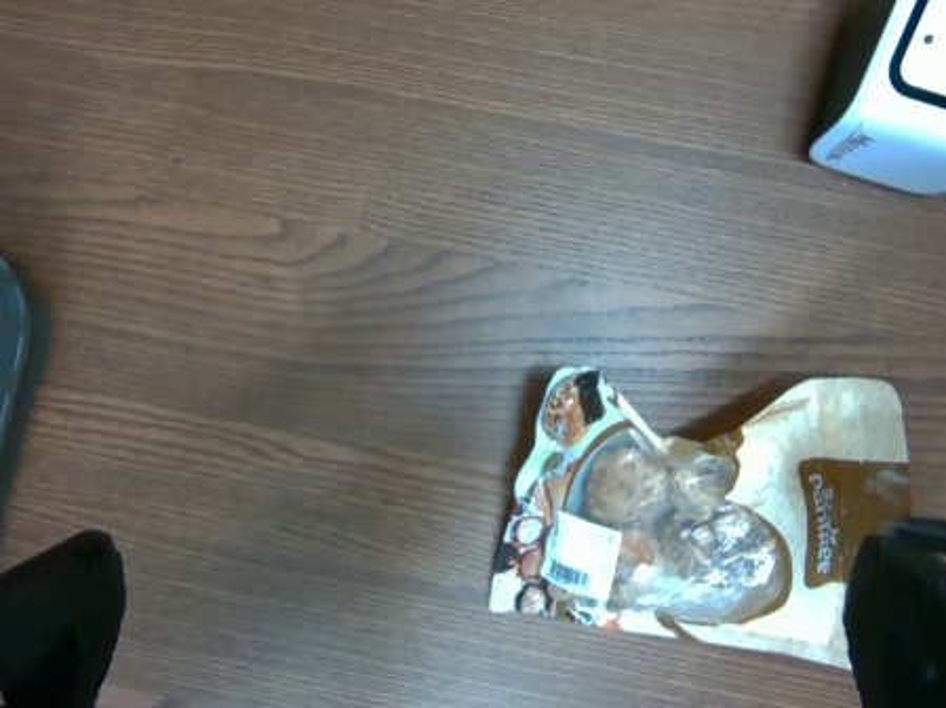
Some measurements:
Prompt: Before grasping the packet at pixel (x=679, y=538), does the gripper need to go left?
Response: No.

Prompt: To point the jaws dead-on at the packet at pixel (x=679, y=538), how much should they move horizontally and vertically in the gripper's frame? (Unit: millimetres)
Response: 111 millimetres right, then 193 millimetres down.

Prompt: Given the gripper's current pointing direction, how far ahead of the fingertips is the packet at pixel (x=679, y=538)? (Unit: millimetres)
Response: 215 millimetres.

